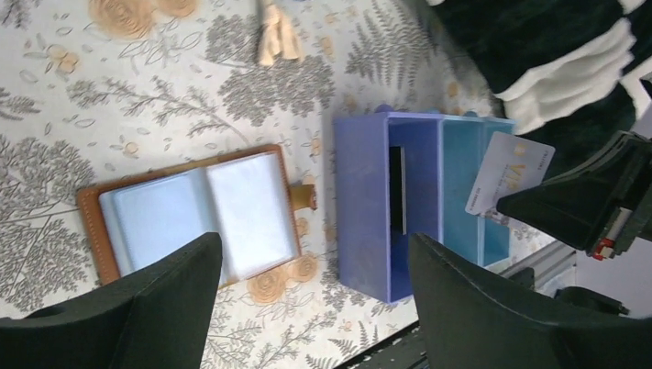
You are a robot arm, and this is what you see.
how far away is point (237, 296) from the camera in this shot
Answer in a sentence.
Along the camera's viewing axis, point (237, 296) is 13.0 inches out.
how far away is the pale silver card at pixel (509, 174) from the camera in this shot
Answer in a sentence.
Along the camera's viewing axis, the pale silver card at pixel (509, 174) is 14.8 inches out.
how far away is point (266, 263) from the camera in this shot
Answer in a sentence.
Along the camera's viewing axis, point (266, 263) is 12.6 inches out.
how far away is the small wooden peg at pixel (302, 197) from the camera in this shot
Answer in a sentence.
Along the camera's viewing axis, the small wooden peg at pixel (302, 197) is 14.3 inches out.
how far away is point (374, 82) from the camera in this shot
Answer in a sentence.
Along the camera's viewing axis, point (374, 82) is 16.6 inches out.
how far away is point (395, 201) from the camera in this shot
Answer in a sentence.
Along the camera's viewing axis, point (395, 201) is 15.9 inches out.
